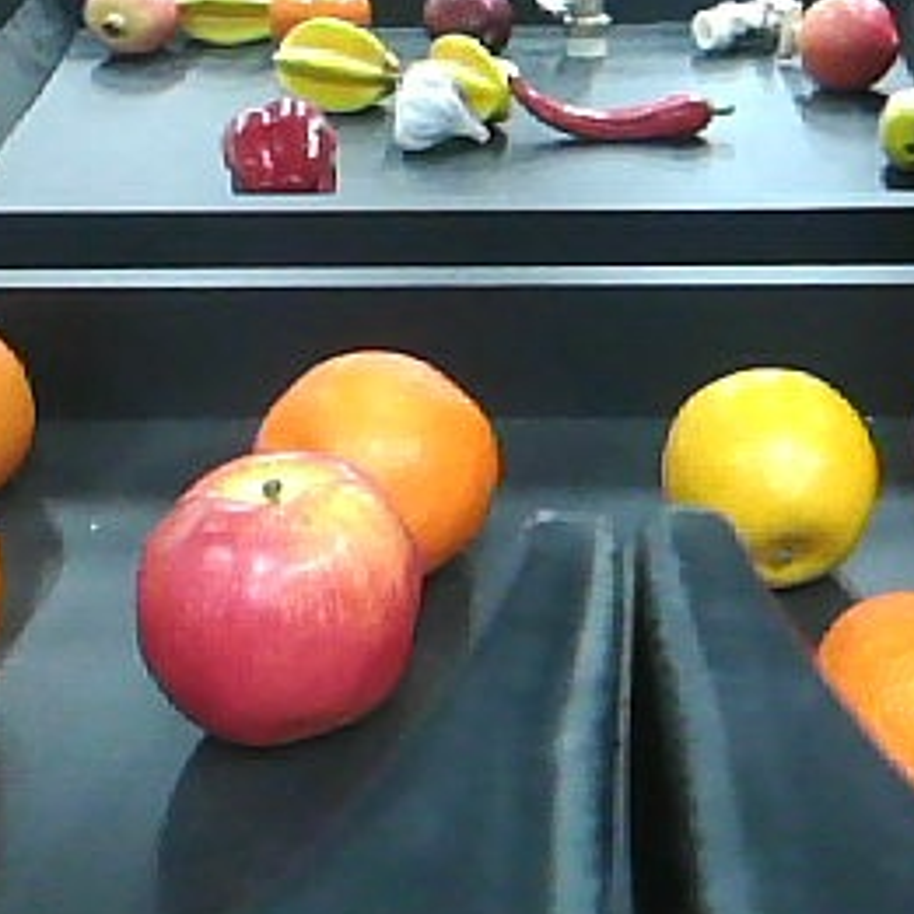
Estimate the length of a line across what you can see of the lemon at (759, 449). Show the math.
True size ≈ 8.4 cm
Opposite edges: (693, 392), (864, 538)
Size in pixels = √((864 - 693)² + (538 - 392)²) = 225 px
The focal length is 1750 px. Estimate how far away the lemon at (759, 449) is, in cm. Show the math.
Depth = focal length · true size / size in pixels = 1750 · 8.4 / 225 = 65.3 cm
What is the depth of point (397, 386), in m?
0.673
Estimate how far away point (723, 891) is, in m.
0.076
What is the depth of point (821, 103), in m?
1.325
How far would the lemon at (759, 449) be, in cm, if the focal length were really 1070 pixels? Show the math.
Depth = focal length · true size / size in pixels = 1070 · 8.4 / 225 = 39.9 cm
